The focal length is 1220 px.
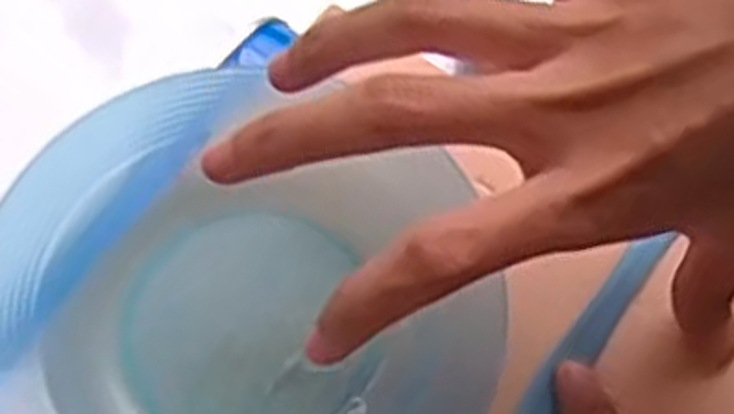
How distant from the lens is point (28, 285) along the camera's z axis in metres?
0.31

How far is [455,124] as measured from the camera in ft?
0.86

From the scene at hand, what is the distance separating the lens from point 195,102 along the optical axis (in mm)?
328

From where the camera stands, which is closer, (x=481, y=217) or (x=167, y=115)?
(x=481, y=217)

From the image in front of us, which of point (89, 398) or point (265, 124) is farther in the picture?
point (89, 398)

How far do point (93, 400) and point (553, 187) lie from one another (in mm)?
131

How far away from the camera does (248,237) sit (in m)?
0.33

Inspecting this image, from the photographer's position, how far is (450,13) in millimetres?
269

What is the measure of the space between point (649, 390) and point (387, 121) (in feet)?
0.36

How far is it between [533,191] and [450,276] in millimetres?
26

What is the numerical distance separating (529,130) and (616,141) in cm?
1.9

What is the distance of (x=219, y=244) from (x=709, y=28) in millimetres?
143

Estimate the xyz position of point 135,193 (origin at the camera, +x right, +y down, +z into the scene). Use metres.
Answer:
(-0.060, -0.003, 0.326)

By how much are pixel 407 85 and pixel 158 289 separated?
0.336 ft

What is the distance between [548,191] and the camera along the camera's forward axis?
26.0 centimetres

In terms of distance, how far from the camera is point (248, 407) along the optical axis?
0.32m

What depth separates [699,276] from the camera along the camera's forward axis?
294mm

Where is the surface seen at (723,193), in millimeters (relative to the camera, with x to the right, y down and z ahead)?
(75, -3, 254)

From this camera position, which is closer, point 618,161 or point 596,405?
point 618,161

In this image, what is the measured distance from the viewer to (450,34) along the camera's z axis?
0.27 m

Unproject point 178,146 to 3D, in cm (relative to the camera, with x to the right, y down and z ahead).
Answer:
(-5.0, -1.6, 32.8)
